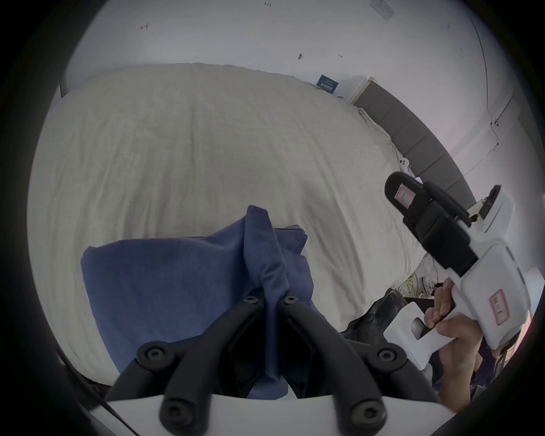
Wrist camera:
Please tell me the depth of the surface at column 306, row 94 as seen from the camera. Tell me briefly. Somewhere near 24.6 in.
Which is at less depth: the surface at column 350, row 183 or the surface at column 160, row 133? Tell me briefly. The surface at column 160, row 133 is in front.
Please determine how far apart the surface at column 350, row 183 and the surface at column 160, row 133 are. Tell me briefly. Estimated: 16.9 in.
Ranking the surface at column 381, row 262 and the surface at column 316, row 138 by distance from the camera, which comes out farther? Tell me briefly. The surface at column 316, row 138 is farther.
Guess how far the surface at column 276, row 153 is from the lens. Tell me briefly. Close to 11.9 in.
